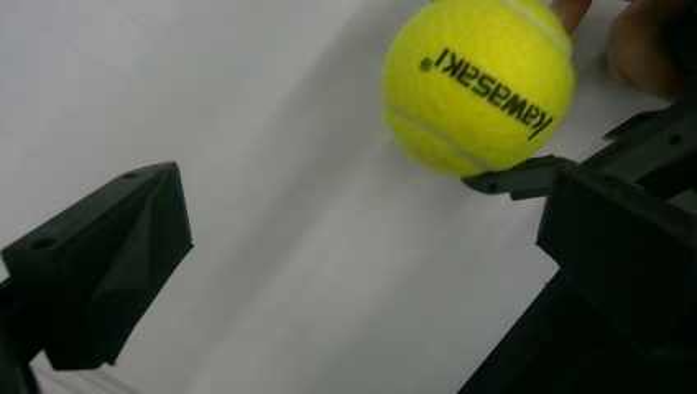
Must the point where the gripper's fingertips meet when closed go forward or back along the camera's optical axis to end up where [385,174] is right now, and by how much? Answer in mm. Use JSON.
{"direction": "forward", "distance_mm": 102}

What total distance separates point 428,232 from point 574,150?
103mm

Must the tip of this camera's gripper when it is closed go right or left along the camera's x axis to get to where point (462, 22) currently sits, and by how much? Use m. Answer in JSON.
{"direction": "right", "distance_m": 0.030}

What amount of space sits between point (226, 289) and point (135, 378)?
0.077 m

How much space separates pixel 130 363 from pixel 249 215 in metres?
0.115

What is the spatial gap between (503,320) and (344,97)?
0.172 meters

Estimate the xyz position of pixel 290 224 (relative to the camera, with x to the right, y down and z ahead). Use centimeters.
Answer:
(-3.4, 1.6, 20.9)

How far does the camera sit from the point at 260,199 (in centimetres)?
20.5

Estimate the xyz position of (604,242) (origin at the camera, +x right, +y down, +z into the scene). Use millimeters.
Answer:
(53, 9, 73)

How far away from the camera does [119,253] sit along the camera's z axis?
64 mm

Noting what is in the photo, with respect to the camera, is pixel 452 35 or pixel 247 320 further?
pixel 247 320

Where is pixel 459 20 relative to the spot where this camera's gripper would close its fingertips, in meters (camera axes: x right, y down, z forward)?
(0.029, -0.050, 0.002)

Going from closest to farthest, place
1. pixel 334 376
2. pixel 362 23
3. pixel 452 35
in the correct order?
pixel 452 35, pixel 362 23, pixel 334 376

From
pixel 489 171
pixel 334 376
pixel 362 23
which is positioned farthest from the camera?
pixel 334 376

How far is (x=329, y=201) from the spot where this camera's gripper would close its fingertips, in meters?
0.103

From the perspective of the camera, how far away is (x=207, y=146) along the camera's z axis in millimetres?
199

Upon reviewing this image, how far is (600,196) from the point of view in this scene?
2.84 inches

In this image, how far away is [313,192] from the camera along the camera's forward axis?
8.18 inches

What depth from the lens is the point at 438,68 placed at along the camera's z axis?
11.2 centimetres

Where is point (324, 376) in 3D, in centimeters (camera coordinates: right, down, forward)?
(-1.5, 11.3, 22.3)

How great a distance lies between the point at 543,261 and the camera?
0.225 metres

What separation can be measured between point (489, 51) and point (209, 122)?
15.0 cm

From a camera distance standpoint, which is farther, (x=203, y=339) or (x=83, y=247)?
(x=203, y=339)

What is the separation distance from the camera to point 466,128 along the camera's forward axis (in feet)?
0.379

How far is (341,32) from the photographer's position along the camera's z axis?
19.7cm

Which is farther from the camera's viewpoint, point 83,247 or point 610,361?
point 610,361

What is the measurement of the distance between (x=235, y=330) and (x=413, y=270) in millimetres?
114
